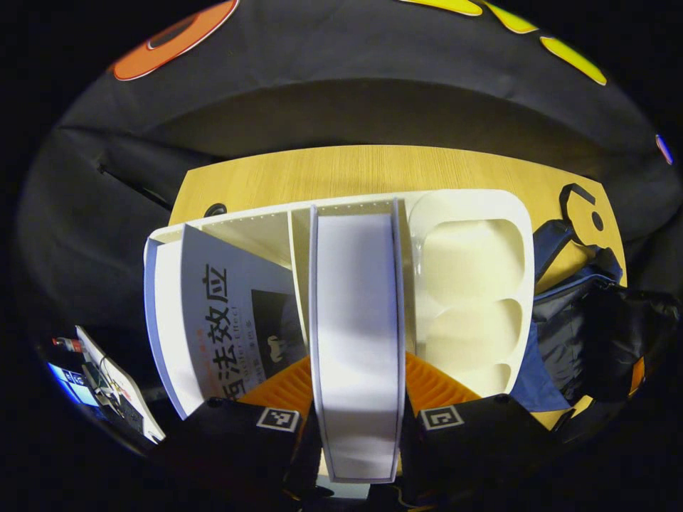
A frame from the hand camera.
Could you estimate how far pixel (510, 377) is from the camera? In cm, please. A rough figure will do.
It's roughly 14 centimetres from the lens.
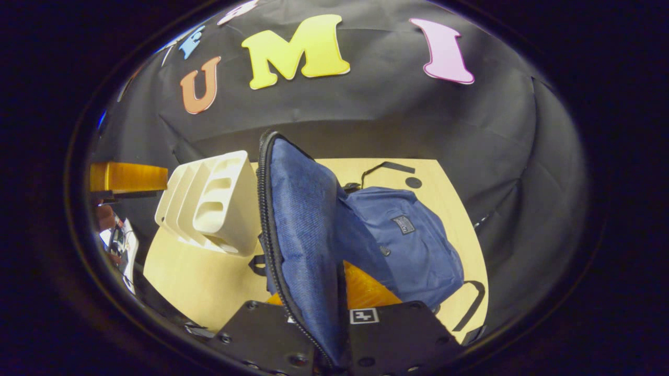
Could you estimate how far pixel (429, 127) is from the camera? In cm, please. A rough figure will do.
It's roughly 45 centimetres from the lens.
